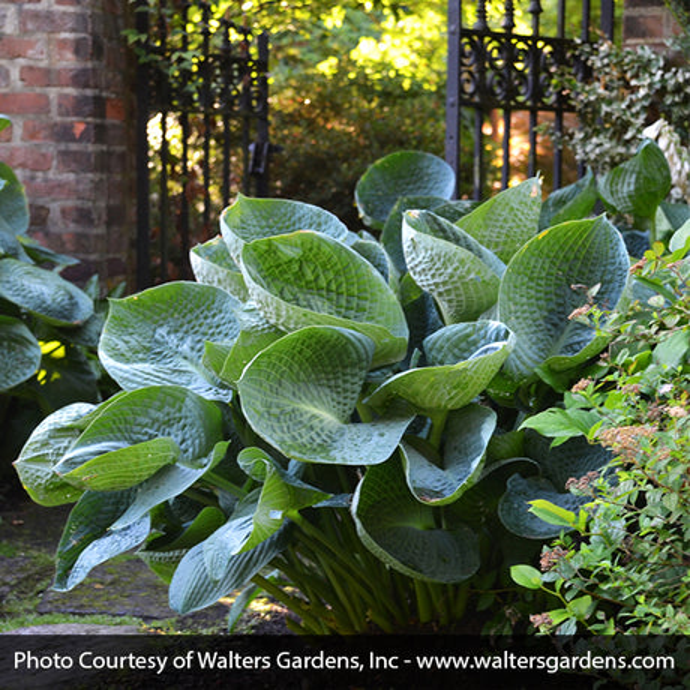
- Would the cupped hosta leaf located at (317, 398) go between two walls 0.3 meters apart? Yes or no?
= yes
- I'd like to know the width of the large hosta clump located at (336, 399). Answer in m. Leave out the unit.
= 0.90
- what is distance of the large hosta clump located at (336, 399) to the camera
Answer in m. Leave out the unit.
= 2.05
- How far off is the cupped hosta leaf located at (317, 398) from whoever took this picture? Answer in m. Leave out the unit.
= 2.03
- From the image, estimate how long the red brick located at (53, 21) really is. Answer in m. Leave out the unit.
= 0.20
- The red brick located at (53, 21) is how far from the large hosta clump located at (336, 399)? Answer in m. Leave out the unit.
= 2.78
